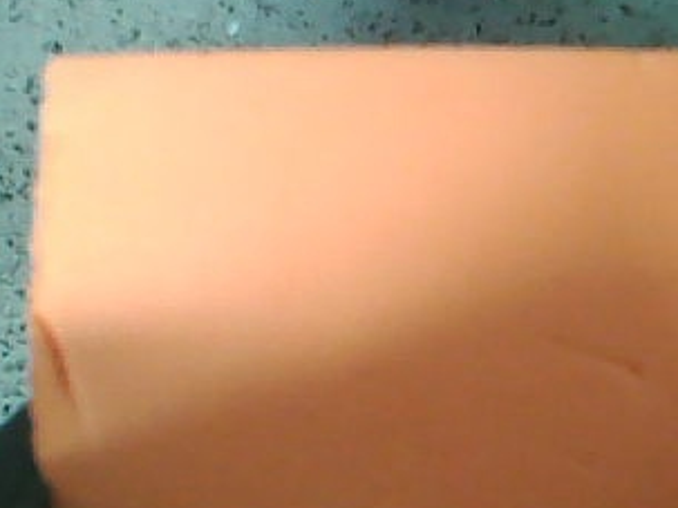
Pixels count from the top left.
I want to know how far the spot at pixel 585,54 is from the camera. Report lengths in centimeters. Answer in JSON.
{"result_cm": 8.8}
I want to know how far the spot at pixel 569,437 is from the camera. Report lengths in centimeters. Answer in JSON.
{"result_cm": 8.8}
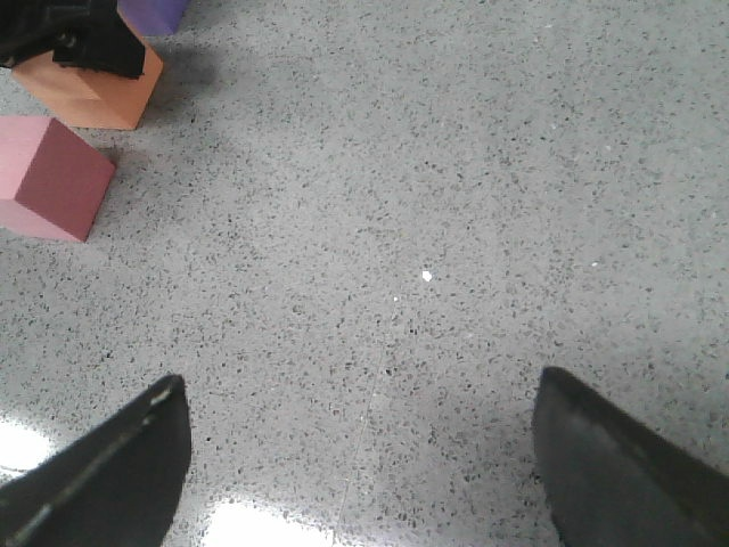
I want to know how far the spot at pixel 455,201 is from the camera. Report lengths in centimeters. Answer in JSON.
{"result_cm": 31.6}
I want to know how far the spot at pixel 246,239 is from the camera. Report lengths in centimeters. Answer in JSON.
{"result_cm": 34.4}
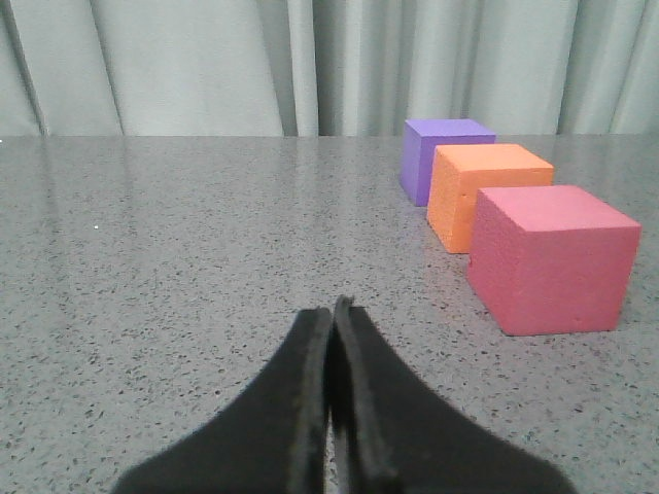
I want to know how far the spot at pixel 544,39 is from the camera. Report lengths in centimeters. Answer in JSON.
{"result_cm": 61.1}
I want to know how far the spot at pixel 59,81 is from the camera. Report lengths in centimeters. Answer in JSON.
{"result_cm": 59.3}
